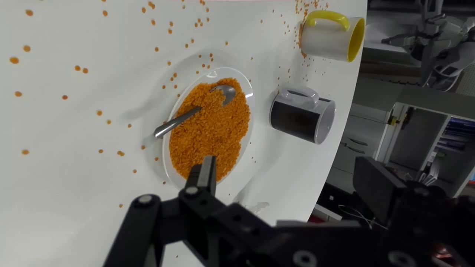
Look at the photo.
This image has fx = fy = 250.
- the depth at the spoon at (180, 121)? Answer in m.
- 0.300m
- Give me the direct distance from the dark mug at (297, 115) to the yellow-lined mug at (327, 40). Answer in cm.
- 15.1cm
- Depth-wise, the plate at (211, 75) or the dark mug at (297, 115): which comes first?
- the plate
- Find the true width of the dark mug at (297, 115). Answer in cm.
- 12.7cm
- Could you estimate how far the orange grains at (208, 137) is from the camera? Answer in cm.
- 36.1cm
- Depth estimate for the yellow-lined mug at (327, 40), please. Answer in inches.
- 18.8in
